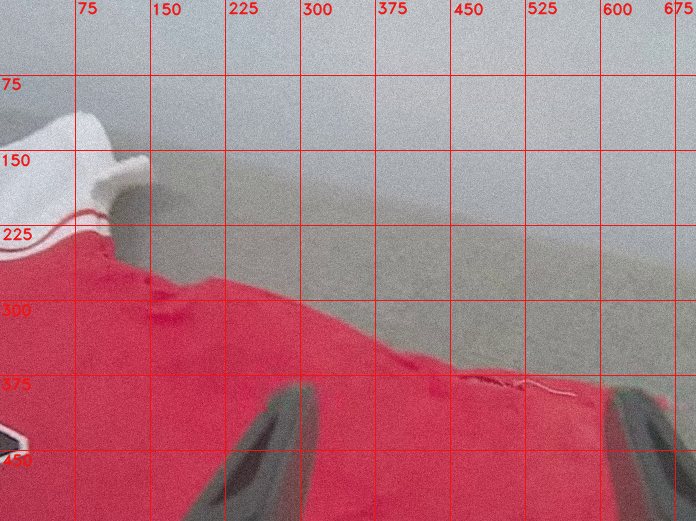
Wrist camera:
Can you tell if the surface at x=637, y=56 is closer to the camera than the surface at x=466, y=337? no
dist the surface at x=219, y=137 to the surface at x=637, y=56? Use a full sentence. The Euclidean distance from the surface at x=219, y=137 to the surface at x=637, y=56 measures 36.4 centimeters.
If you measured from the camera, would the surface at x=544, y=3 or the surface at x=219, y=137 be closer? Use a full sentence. Between the surface at x=544, y=3 and the surface at x=219, y=137, the one that comes first in depth is the surface at x=544, y=3.
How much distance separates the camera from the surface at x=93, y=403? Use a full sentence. The surface at x=93, y=403 sits 30.7 centimeters from the camera.
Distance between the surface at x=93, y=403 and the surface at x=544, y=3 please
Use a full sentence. distance from the surface at x=93, y=403 to the surface at x=544, y=3 is roughly 34.5 centimeters
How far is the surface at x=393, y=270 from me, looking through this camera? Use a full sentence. Looking through the camera, the surface at x=393, y=270 is about 36.4 centimeters away.
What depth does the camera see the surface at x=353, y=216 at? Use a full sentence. Relative to the camera, the surface at x=353, y=216 sits at a depth of 40.7 centimeters.
